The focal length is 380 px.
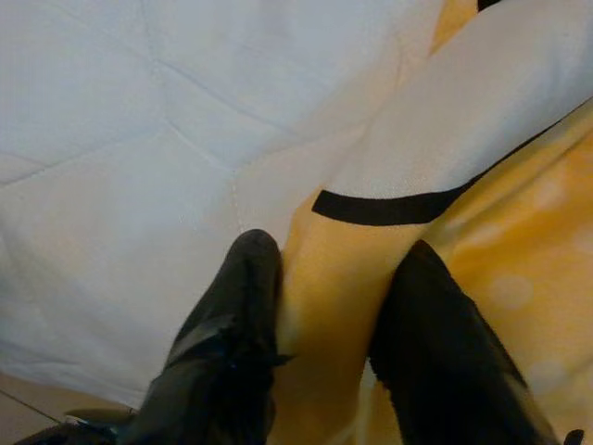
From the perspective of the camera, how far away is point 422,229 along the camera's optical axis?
0.228 feet

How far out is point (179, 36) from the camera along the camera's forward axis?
0.15 m

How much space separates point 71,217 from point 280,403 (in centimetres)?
11.9

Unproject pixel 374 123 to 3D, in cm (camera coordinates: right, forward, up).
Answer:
(1.6, 7.7, 2.0)

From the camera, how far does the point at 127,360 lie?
149mm

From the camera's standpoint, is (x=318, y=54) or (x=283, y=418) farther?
(x=318, y=54)

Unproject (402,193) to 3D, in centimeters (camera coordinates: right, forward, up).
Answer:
(2.0, 6.9, 0.5)

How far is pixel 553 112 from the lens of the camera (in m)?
0.08

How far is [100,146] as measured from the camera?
0.489ft

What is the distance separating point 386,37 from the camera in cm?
14.7

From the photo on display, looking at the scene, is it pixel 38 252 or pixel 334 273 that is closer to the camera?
pixel 334 273

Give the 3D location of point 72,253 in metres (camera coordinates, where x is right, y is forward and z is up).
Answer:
(-0.088, 0.147, -0.014)

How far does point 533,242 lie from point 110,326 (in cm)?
14.9

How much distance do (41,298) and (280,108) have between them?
0.408ft

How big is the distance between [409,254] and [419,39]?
0.11 meters

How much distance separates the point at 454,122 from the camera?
0.07 metres

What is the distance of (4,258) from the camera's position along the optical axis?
15.3 centimetres

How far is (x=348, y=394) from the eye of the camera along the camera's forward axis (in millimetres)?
76

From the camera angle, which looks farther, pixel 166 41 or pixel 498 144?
pixel 166 41

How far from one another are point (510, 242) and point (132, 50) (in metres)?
0.16

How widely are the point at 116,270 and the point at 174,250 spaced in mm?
25
